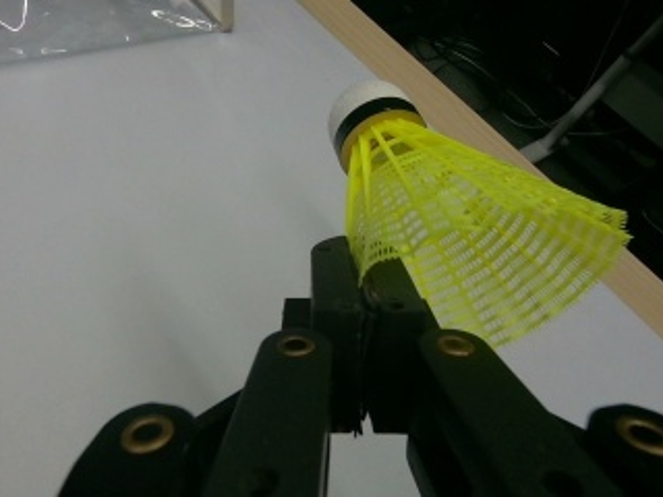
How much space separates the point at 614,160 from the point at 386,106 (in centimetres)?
188.2

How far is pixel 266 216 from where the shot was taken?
0.265 metres

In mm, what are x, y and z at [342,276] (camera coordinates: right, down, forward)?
(2, 5, 88)

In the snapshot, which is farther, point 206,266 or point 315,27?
point 315,27

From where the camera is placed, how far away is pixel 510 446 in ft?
0.172

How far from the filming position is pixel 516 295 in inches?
4.47

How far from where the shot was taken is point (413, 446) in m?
0.076

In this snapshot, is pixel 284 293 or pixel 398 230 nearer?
pixel 398 230

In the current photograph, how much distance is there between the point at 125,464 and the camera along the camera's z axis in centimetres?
5.1

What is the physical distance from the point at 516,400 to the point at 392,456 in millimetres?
170

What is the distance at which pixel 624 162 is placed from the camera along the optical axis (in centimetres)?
169.3

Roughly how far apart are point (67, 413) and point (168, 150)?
0.518ft

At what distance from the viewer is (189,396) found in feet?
0.645

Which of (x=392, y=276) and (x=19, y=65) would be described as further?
(x=19, y=65)

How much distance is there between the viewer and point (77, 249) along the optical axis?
8.55 inches

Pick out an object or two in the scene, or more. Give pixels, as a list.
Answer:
- yellow shuttlecock (465, 235)

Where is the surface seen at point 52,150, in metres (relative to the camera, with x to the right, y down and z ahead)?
(-0.156, -0.055, 0.245)

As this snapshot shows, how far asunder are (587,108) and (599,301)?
4.423ft
